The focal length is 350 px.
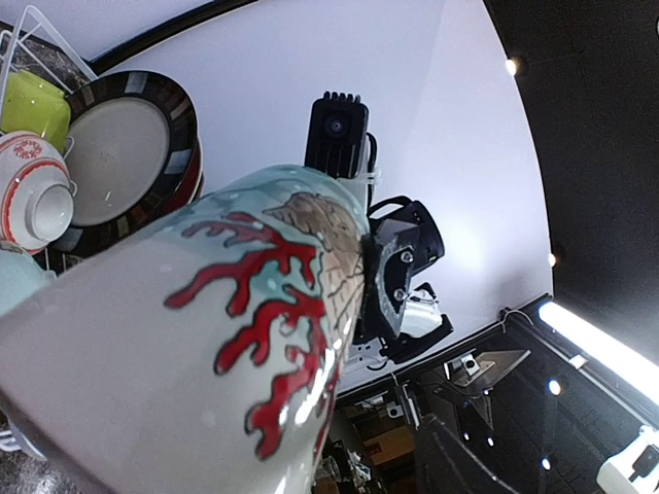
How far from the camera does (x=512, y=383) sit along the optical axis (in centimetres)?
391.1

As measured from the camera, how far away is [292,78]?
0.710m

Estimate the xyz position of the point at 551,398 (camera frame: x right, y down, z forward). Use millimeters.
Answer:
(2629, 1713, 3192)

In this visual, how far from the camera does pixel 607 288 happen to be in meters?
2.105

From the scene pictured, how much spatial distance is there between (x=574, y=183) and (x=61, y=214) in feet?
9.506

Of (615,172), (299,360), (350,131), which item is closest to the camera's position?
(299,360)

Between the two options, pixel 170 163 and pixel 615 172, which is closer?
pixel 170 163

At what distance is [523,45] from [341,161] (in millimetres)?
2806

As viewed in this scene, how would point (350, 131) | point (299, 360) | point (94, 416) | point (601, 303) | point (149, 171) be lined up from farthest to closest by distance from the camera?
point (601, 303), point (149, 171), point (350, 131), point (299, 360), point (94, 416)

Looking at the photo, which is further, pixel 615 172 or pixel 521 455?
pixel 521 455

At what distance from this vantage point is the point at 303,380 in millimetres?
69

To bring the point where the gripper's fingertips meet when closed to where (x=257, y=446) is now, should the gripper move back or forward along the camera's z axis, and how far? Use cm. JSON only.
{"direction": "back", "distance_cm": 3.9}

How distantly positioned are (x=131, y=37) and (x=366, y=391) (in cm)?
105.0

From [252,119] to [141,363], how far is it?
29.33 inches

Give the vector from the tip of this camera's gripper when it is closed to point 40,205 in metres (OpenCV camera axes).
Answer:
(-0.220, -0.088, 0.121)

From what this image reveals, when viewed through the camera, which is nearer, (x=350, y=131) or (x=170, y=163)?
(x=350, y=131)

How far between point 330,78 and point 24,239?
2.220ft

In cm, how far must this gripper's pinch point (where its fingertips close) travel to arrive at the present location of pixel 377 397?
88.4

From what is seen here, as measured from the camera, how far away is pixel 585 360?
0.599 metres

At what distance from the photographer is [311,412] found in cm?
6.9

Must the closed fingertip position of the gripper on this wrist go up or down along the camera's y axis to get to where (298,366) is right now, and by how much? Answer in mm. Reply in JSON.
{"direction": "up", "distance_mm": 30}

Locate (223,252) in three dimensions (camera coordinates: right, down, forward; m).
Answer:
(-0.021, 0.001, 0.076)

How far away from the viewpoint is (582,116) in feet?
6.151

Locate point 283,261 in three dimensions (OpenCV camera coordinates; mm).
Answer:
(-9, 3, 85)

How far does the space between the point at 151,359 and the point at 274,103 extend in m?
0.750

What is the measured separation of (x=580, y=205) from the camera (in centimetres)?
216.8

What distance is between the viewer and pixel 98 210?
0.296 m
